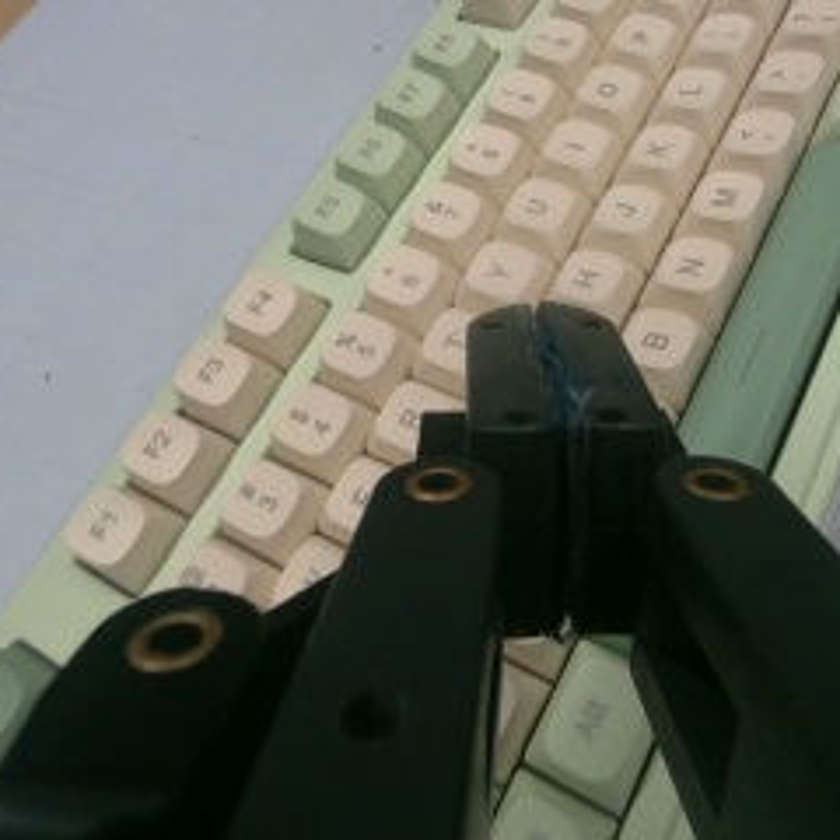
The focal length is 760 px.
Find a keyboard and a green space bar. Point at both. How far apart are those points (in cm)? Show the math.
Keyboard: at (656, 162), depth ≈ 16.9 cm
Green space bar: at (754, 379), depth ≈ 14.1 cm
Gap across the image ≈ 5.1 cm
Depth gap = 16.9 - 14.1 = 2.8 cm
Total distance = √(gap across the image² + depth gap²) = √(5.1² + 2.8²) = 5.8 cm
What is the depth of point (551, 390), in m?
0.09
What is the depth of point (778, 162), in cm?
16.2
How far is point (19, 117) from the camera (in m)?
0.31
